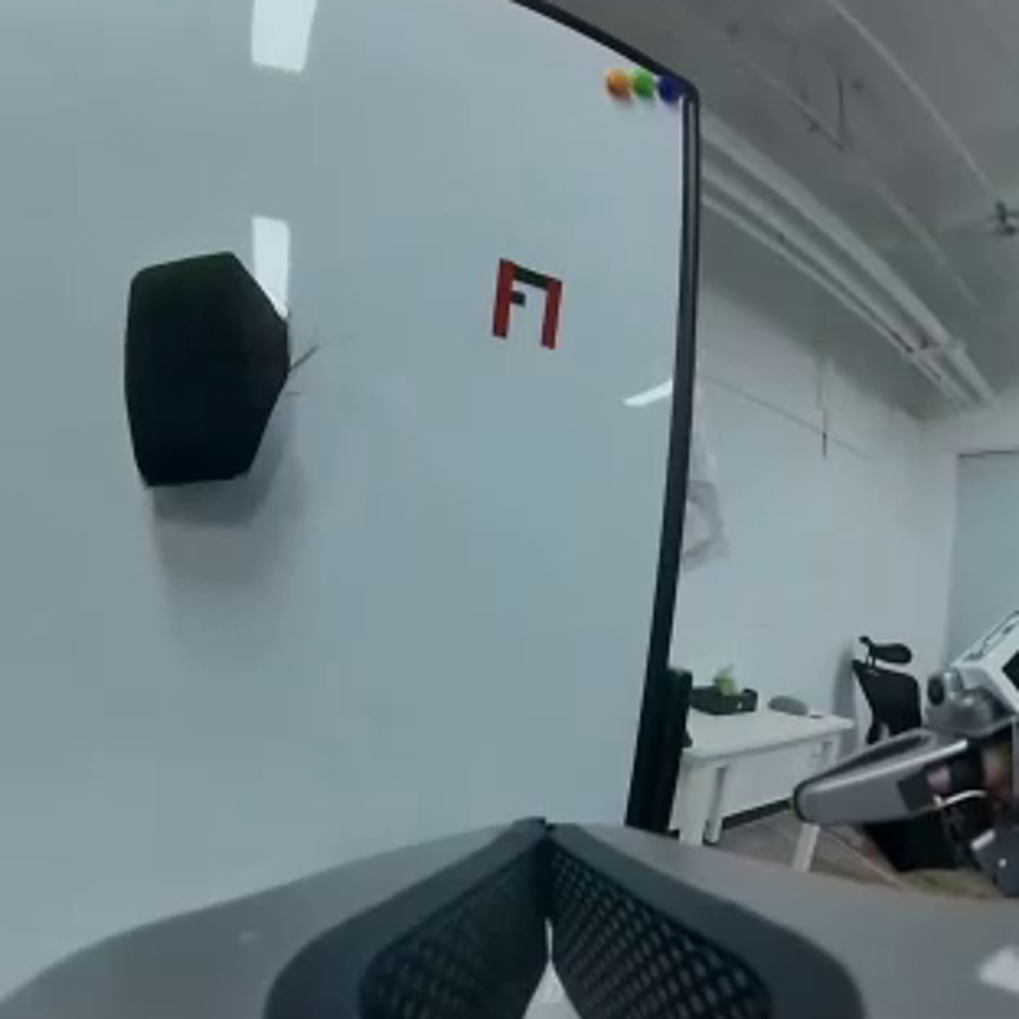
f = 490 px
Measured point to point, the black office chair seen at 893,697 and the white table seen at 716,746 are one hundred eighty-three centimetres apart.
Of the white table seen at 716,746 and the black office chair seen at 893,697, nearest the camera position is the white table.
